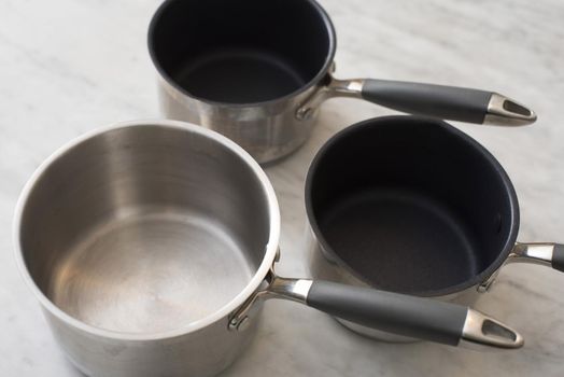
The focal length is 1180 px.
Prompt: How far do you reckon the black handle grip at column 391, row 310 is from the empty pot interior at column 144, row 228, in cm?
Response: 24.3

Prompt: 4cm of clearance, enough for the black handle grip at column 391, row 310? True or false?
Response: True.

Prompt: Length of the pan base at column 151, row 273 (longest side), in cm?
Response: 14.6

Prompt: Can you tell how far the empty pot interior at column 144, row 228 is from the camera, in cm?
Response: 89.7

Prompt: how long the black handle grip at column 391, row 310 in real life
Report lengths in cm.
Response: 9.7

